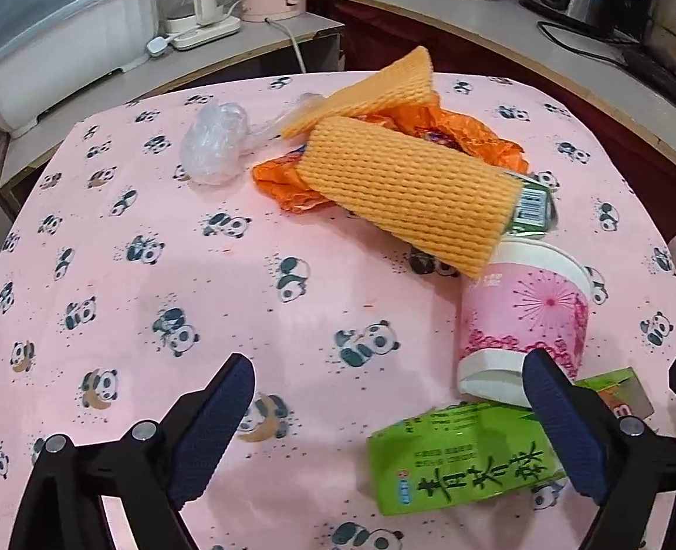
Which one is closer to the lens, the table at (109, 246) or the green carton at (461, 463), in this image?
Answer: the green carton
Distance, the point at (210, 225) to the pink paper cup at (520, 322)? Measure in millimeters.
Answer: around 224 mm
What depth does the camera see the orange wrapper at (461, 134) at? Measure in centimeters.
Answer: around 29.2 cm
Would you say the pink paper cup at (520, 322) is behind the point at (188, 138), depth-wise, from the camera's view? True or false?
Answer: false
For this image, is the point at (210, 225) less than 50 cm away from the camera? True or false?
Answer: true
